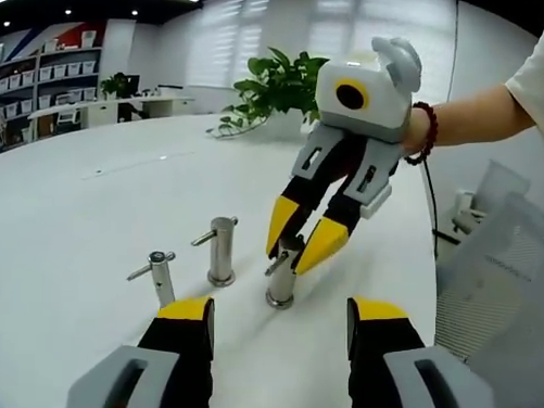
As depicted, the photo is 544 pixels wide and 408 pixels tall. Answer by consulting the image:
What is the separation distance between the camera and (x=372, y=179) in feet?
0.542

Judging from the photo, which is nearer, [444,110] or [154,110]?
[444,110]

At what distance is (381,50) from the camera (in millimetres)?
135

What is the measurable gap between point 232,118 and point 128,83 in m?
3.149

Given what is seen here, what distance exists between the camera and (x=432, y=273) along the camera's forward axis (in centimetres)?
25.5

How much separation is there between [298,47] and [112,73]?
410.7cm

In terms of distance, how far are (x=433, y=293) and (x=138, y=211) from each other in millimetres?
412

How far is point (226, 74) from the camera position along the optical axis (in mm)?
3058

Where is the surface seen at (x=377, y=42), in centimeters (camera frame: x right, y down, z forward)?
(8.6, -13.2, 13.9)

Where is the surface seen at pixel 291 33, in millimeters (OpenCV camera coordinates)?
(232, -2130, 2274)

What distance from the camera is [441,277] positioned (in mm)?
253

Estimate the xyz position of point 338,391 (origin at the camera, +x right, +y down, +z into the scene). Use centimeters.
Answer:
(4.8, 13.9, 12.2)

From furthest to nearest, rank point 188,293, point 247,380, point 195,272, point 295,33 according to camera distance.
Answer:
point 295,33
point 195,272
point 188,293
point 247,380

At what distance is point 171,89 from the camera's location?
3349 mm

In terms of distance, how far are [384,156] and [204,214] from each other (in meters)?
0.242

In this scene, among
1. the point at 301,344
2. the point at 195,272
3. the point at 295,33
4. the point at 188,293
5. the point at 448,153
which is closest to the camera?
the point at 301,344

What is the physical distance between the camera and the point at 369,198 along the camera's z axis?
16.1 centimetres

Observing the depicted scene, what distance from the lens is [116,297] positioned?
0.161 meters

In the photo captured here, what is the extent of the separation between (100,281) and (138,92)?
3964 millimetres

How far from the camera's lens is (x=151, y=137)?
2.138 ft

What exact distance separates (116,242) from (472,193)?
6.796 ft

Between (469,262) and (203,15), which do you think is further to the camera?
(203,15)

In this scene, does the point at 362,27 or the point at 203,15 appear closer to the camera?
the point at 362,27
